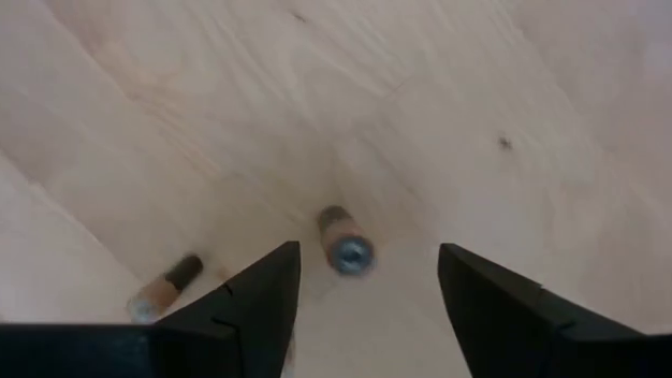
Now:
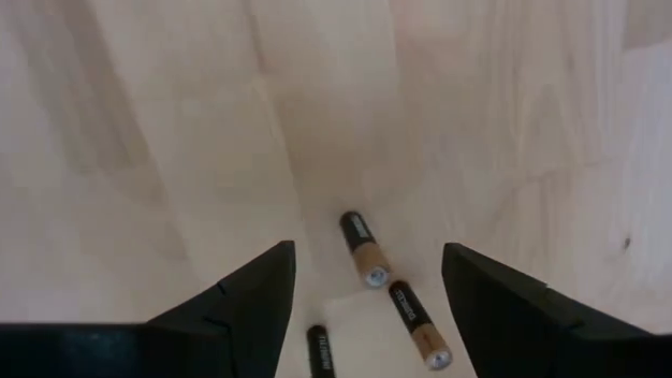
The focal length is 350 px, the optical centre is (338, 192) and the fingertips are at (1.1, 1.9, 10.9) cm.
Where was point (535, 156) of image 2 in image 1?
[332, 114]
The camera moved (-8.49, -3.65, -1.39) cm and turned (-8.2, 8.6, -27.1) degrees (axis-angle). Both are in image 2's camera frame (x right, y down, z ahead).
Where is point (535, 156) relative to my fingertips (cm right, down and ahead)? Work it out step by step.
Same point in image 1: (332, 114)
Lens distortion: small
Corrected for the turn = (332, 114) rotated by (8.2, -8.6, 27.1) degrees = (330, 54)
Parallax in x = 330 − 535 = -205 px
Pixels from centre = 330 − 338 = -8 px
Depth = (focal length × move right − pixels from centre × move ahead) ÷ parallax = (350 × (-8.49) − (-8) × (-1.39)) ÷ (-205) = (-2971.5 − 11.12) ÷ (-205) = -2982.62 ÷ (-205) = 14.5 cm
Right of the camera = (x − centre x) × depth ÷ focal length = (535 − 338) × 14.5 ÷ 350 = 8.2 cm
Down from the camera = (y − centre y) × depth ÷ focal length = (156 − 192) × 14.5 ÷ 350 = -1.5 cm
From the fingertips = (right, down, depth) − fingertips = (8.2, -1.5, 14.5) − (1.1, 1.9, 10.9) = (7.1, -3.4, 3.6) cm
Between the fingers? no
